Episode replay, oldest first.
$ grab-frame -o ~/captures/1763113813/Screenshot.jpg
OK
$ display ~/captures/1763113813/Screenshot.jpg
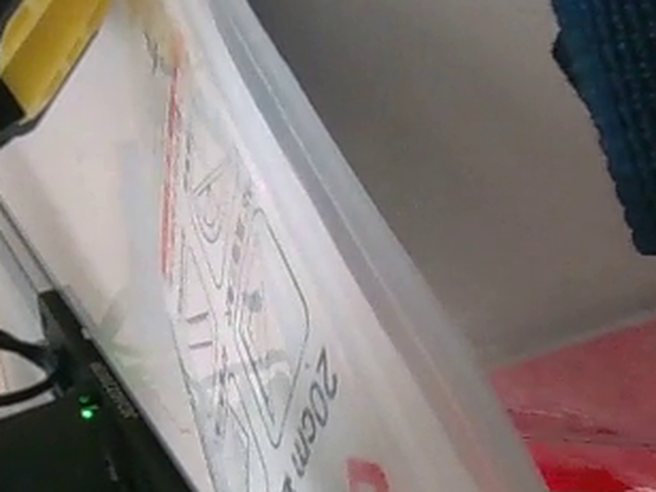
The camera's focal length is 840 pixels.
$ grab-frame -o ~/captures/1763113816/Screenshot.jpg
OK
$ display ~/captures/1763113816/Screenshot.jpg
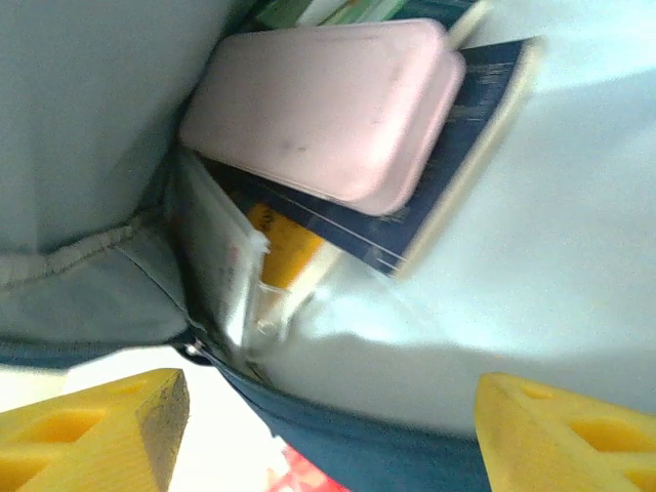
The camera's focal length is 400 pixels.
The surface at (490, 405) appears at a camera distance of 8.6 centimetres.
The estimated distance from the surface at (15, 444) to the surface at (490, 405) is 8.7 centimetres.
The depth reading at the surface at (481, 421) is 9.2 centimetres.
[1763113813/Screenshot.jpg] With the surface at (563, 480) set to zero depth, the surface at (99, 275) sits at 22.8 centimetres.
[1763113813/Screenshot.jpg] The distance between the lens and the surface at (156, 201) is 27.0 centimetres.
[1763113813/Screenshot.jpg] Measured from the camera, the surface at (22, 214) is 46.3 centimetres away.
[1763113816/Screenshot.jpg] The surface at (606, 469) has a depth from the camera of 5.6 centimetres.
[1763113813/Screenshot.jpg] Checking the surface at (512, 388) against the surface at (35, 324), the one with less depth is the surface at (512, 388).
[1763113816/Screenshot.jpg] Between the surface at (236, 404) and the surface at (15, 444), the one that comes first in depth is the surface at (15, 444).
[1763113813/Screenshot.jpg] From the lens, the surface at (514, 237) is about 13.5 centimetres away.
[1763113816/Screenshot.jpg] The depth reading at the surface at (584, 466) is 5.7 centimetres.
